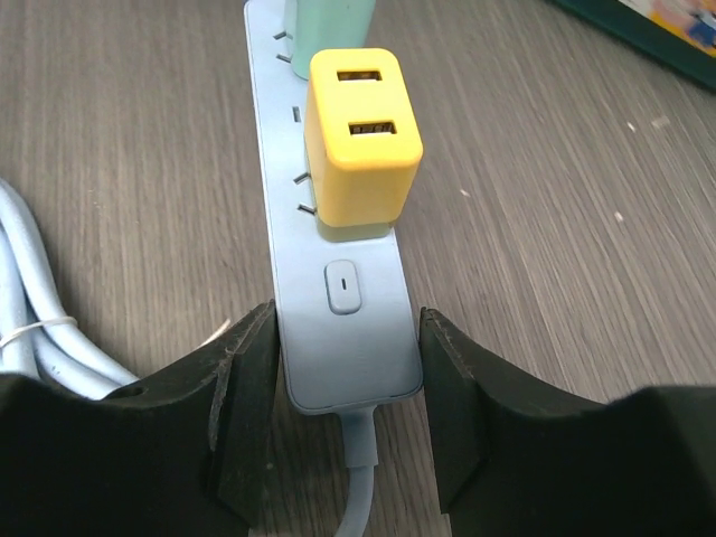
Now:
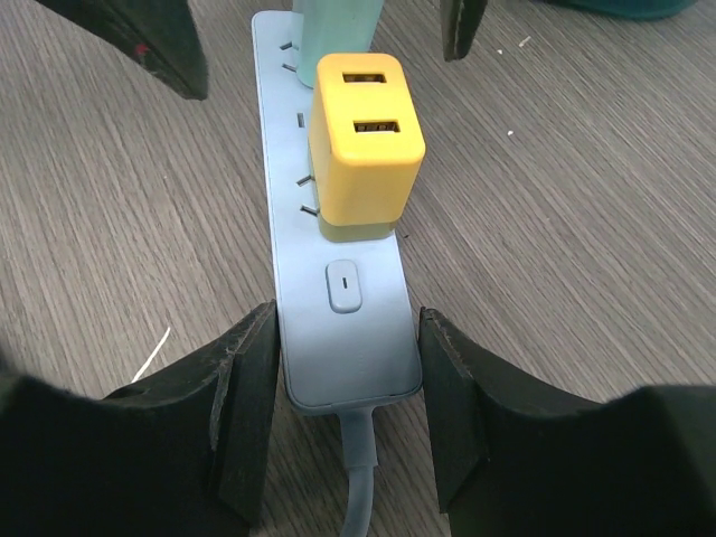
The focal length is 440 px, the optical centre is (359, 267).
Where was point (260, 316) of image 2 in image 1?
on the gripper
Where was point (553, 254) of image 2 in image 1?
[630, 360]
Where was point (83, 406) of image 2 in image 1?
on the gripper
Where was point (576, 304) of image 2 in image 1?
hidden
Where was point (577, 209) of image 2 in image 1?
[669, 320]
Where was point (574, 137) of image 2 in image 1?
[686, 240]
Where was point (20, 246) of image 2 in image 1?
[112, 196]
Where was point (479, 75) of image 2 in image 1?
[603, 146]
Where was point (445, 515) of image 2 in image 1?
on the gripper
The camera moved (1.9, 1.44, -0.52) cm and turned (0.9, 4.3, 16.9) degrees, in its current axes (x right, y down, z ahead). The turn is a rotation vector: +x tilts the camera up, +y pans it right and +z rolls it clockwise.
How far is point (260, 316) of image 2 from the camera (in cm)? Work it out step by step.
Same point in image 1: it moves with the camera, so can't triangulate
Depth by eye ≈ 13.2 cm
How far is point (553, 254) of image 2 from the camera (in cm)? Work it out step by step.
Same point in image 1: (630, 360)
Lens distortion: small
Without the rotation = (630, 360) rotated by (-0.9, -4.3, -16.9) degrees = (603, 288)
Disparity in x = 603 - 553 = 50 px
Pixels from centre = 603 - 359 = 244 px
Depth = (focal length × move right - pixels from centre × move ahead) / disparity = (440 × 1.9 - 244 × (-0.52)) / 50 = (836 - (-126.88)) / 50 = 962.88 / 50 = 19.3 cm
